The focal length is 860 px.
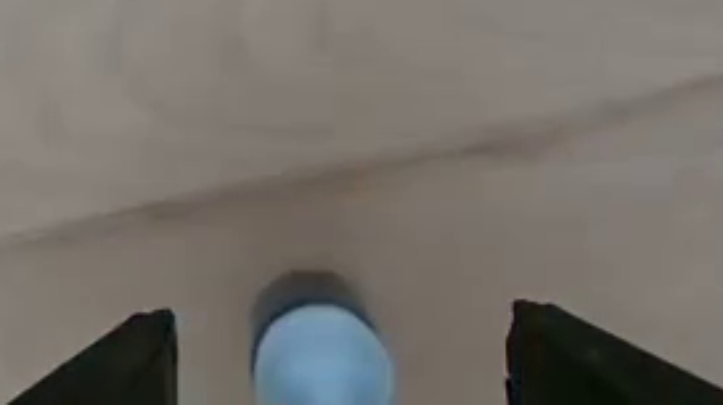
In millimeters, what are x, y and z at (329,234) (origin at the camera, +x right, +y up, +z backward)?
(-6, -5, -139)

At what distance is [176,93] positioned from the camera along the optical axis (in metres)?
0.135

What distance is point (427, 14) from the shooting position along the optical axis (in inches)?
5.42

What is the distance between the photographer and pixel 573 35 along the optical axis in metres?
0.141

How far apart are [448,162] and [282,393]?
0.051 m

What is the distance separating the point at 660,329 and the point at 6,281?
107 mm

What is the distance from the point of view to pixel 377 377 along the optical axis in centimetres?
10.9

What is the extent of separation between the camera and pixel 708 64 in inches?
5.64

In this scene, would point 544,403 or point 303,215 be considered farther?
point 303,215

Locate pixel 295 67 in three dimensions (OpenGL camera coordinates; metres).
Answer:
(-0.011, 0.022, -0.136)

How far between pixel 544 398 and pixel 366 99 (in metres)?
0.059

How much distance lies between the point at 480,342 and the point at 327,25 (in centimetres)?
5.7

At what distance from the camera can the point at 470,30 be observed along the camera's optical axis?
0.139m

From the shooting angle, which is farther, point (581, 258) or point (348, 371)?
point (581, 258)

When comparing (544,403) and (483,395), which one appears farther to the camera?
(483,395)

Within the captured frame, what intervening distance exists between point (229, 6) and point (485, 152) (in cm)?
4.7

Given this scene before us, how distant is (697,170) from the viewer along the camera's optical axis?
14.5 centimetres

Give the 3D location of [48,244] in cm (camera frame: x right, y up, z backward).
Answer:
(-5.1, -0.7, -13.5)

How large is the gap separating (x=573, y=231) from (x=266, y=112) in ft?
0.174

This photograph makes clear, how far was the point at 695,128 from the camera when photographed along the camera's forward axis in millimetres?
144

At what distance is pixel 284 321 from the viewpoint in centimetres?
11.2
